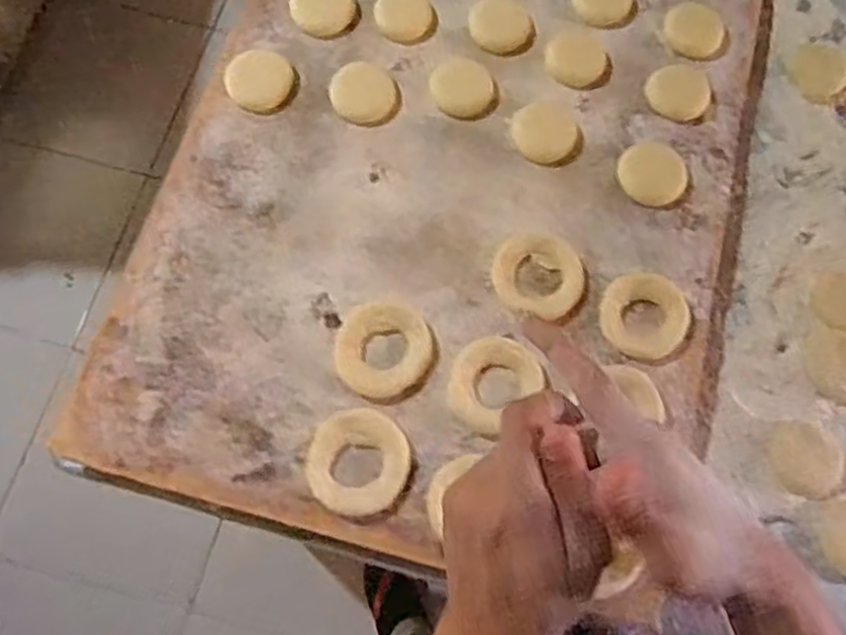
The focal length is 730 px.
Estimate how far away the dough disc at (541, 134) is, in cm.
58.2
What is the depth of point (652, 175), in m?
0.57
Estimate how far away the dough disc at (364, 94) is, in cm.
58.5
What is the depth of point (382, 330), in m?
0.52
